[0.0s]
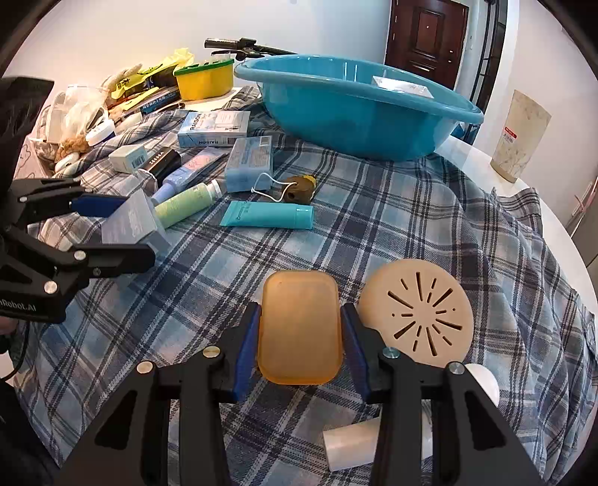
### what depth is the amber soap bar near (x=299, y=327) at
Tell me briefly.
Roughly 0.105 metres.

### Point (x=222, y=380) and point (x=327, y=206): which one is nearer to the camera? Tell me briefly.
Closer: point (x=222, y=380)

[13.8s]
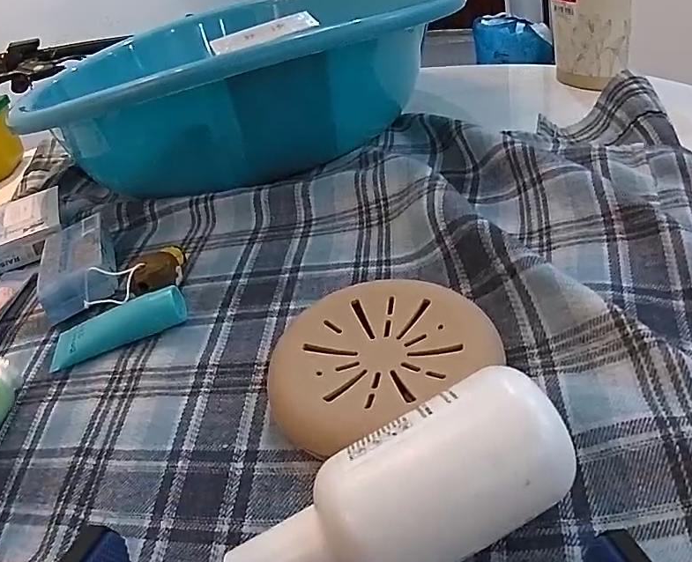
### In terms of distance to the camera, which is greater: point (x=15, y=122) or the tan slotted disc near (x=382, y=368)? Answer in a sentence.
It would be point (x=15, y=122).

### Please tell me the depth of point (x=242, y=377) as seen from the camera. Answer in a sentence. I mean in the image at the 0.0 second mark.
The depth is 0.074 metres.

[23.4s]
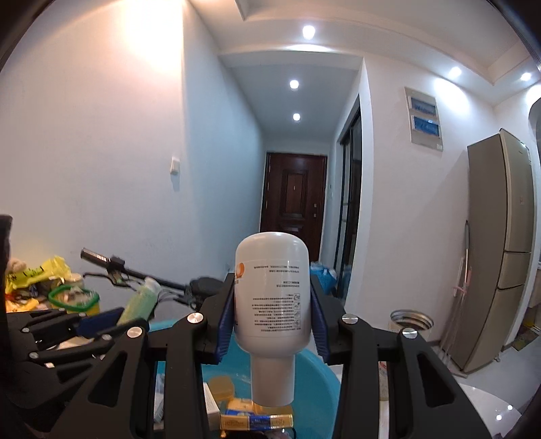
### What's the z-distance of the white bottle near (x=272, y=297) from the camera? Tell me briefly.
Maybe 0.081 metres.

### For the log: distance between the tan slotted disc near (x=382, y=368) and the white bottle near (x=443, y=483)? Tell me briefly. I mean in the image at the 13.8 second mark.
Approximately 0.064 metres.

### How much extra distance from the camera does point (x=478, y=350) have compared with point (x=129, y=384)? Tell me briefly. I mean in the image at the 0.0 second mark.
Roughly 0.056 metres.

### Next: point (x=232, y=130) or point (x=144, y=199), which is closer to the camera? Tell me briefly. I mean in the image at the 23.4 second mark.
Looks like point (x=144, y=199).

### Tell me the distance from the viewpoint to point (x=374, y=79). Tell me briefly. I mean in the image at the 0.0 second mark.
About 0.150 metres.

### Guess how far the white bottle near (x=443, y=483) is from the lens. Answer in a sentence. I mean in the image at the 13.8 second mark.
It's roughly 0.111 metres from the lens.

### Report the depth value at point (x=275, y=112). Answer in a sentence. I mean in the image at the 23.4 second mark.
Point (x=275, y=112) sits about 2.708 metres away.

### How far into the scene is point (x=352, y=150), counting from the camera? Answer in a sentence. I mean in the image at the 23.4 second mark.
That's 2.241 metres.

